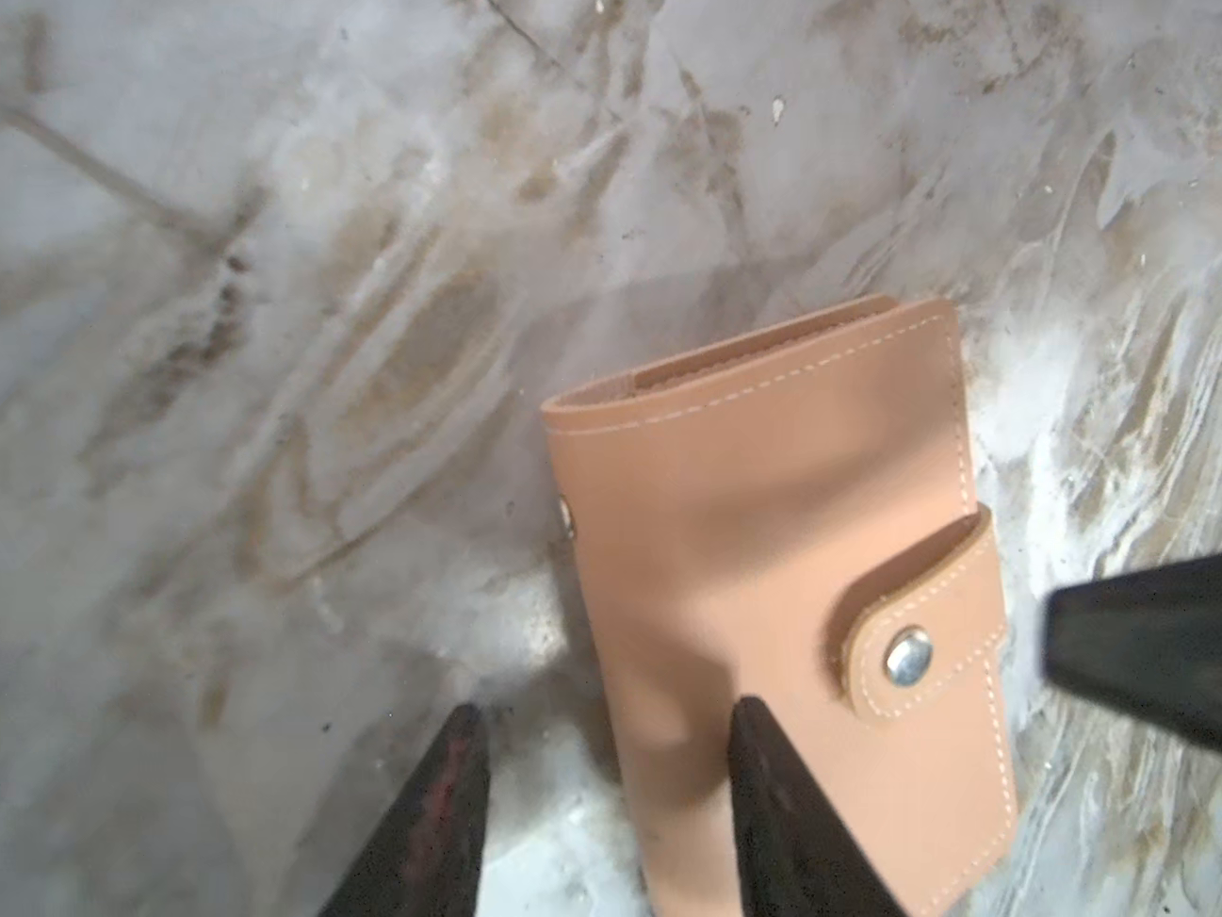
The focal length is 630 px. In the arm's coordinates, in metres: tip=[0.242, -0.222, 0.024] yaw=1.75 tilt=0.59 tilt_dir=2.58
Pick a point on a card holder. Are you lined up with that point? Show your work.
Card holder: pixel (742, 492)
Spot straight below the gripper: (608, 735)
Offset right in the image ≈ 0.015 m
Offset up in the image ≈ 0.036 m
Image right, in the arm's axes = (cos(yaw), sin(yaw)) = (cos(1.75), sin(1.75)) = (-0.178, 0.984)
Image up, in the arm's axes = (-sin(yaw), cos(yaw)) = (-0.984, -0.178)
Move = offset right × image right + offset up × image up = 0.015 × (-0.178, 0.984) + 0.036 × (-0.984, -0.178) = (-0.038, 0.008) m
Target = tip + move = (0.242, -0.222) + (-0.038, 0.008) = (0.204, -0.214) m
Distance to move = √((-0.038)² + 0.008²) = 0.039 m
Lined up (within 0.02 m)? 0.039 ≥ 0.02, so no
